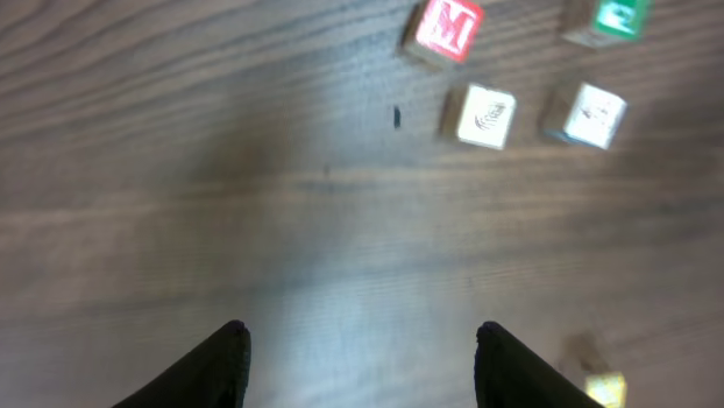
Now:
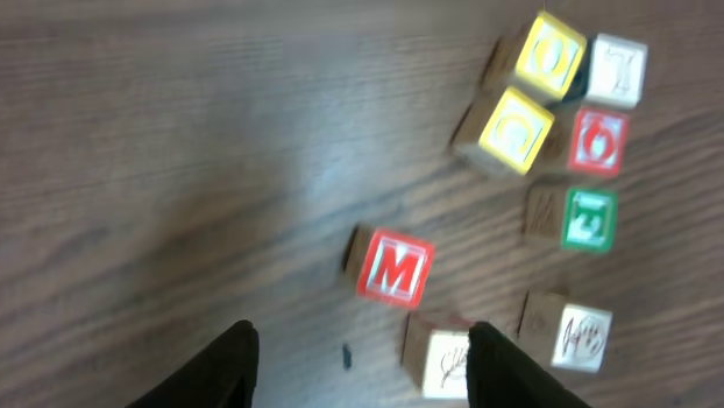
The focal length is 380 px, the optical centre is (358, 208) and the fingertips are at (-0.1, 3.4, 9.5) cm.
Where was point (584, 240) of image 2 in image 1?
[616, 25]
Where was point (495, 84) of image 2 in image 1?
out of view
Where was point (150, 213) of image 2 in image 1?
out of view
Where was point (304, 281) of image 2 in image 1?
[369, 46]
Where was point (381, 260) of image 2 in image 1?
[438, 14]
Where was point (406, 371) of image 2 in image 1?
[444, 135]
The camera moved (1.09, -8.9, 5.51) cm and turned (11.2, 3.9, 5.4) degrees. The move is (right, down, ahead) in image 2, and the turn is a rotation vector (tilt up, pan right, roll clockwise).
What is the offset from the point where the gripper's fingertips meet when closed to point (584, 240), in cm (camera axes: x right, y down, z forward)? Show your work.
Same point in image 1: (616, 25)
Lens distortion: small
Without the rotation = (616, 25) rotated by (-11.2, -3.9, -5.4) degrees = (550, 96)
Disparity in y = 96 − 240 = -144 px
Pixels from centre = 96 − 208 = -112 px
Depth = (focal length × move down − pixels from centre × move ahead) / disparity = (380 × (-8.9) − (-112) × 5.51) / (-144) = (-3382 − (-617.12)) / (-144) = -2764.88 / (-144) = 19.2 cm
Right of the camera ≈ 11.6 cm
Down from the camera ≈ 1.6 cm
From the fingertips = (right, down, depth) − fingertips = (11.6, 1.6, 19.2) − (-0.1, 3.4, 9.5) = (11.7, -1.8, 9.7) cm
Between the fingers? no
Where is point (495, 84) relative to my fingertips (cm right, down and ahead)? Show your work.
Same point in image 1: out of view, so can't triangulate
Depth ≈ 19.1 cm
Right of the camera = (x − centre x) × depth / focal length = (495 − 358) × 19.1 / 380 = 6.9 cm
Down from the camera = (y − centre y) × depth / focal length = (84 − 208) × 19.1 / 380 = -6.2 cm
From the fingertips = (right, down, depth) − fingertips = (6.9, -6.2, 19.1) − (-0.1, 3.4, 9.5) = (7.0, -9.6, 9.6) cm
Between the fingers? no
